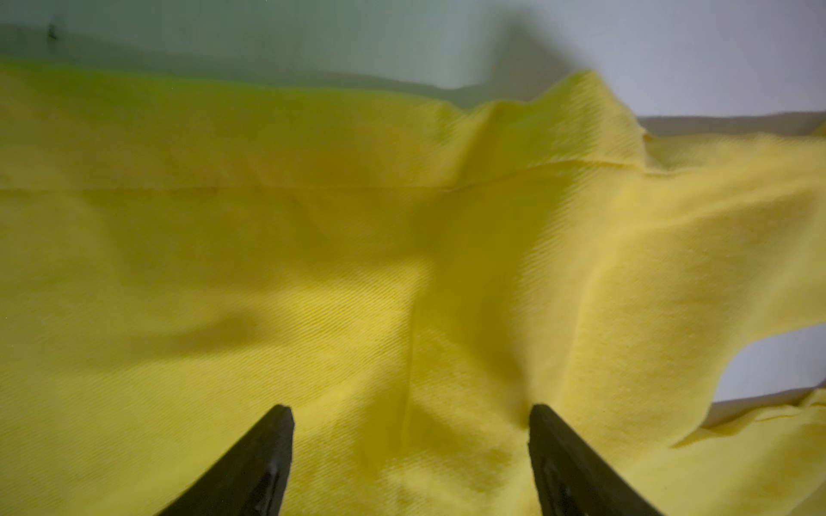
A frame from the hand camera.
How much up-down offset separates the fabric seen at column 402, row 265 from the TCP's approach line in the tool frame? Round it. -> Shift 0.03 m up to line up.
How far to go forward till I'm level with the fabric seen at column 402, row 265? Round it. -> 0.04 m ahead.
